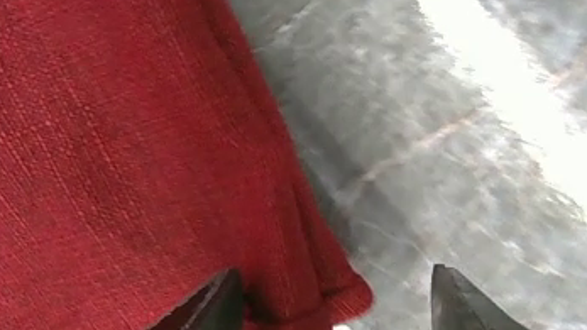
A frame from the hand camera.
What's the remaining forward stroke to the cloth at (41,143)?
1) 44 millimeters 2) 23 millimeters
2
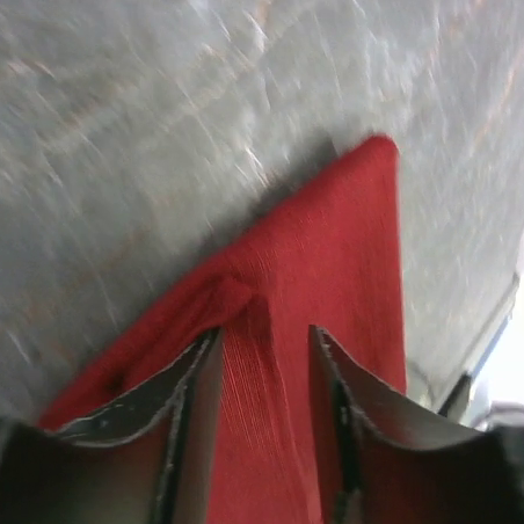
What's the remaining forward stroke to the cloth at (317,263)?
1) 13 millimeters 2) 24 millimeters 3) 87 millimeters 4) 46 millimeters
4
